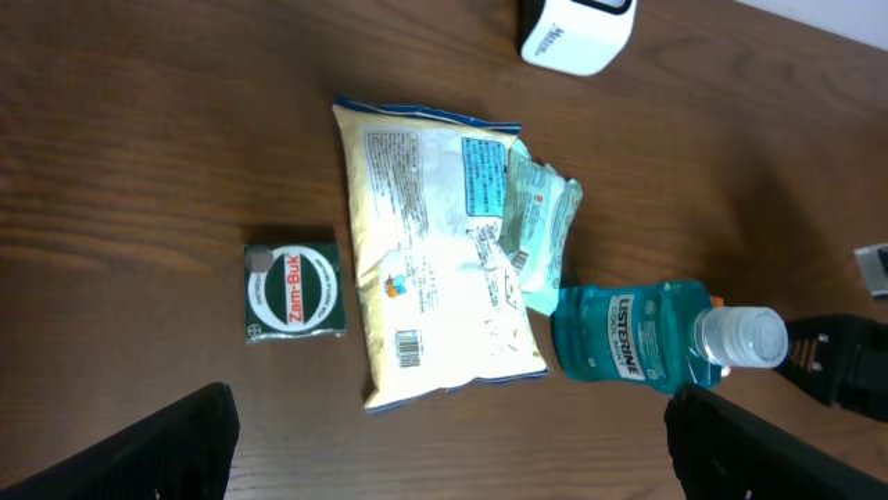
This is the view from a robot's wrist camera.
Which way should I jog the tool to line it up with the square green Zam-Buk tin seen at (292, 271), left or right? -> I'd say left.
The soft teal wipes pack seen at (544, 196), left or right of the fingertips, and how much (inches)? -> Close to 3.0 inches to the right.
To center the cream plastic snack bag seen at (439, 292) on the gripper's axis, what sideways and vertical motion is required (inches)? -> Move 0.2 inches to the left and 3.5 inches down.
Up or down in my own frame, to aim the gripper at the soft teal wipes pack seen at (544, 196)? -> For pointing at the soft teal wipes pack seen at (544, 196), the required vertical shift in the end effector's frame is down.
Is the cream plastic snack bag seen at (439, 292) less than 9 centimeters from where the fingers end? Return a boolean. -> false
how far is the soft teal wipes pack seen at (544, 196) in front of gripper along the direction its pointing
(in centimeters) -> It's 27.2 centimeters.
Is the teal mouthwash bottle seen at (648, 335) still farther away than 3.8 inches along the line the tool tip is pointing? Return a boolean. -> true
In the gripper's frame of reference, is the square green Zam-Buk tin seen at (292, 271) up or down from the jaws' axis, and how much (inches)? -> It's 2.7 inches down in the gripper's frame.
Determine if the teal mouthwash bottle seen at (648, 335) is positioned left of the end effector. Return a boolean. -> false
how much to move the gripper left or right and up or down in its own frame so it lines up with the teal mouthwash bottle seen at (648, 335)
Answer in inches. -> Aligning the claw with the teal mouthwash bottle seen at (648, 335) in the gripper's frame takes 5.0 inches to the right and 4.0 inches down.
